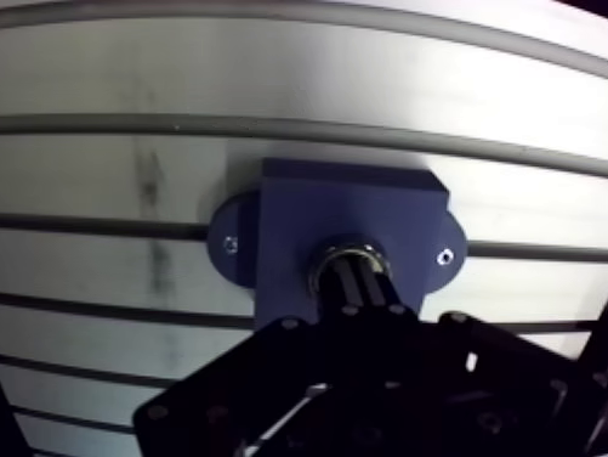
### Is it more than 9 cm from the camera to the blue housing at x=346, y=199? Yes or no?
yes

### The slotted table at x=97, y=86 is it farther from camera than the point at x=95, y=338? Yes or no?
no

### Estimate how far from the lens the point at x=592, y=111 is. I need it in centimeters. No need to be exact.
~19 cm

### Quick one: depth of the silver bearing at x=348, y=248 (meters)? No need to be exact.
~0.18 m

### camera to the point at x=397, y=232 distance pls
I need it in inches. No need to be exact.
~7 in

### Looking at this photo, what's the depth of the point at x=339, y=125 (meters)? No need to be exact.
~0.20 m

